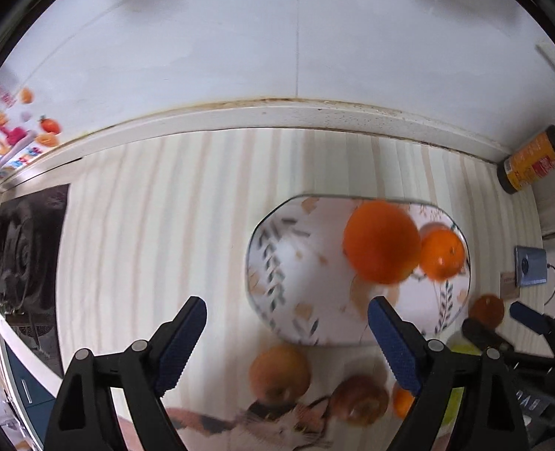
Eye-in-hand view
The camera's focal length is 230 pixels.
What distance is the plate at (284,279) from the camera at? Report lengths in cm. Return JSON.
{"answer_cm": 24.1}
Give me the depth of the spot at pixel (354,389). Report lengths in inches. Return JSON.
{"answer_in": 6.9}
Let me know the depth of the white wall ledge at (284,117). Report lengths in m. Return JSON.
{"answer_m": 0.279}
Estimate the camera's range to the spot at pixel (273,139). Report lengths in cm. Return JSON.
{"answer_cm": 29.5}
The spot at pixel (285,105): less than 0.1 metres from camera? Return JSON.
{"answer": false}
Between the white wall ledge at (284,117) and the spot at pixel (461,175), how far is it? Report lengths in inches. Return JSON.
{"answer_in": 11.4}
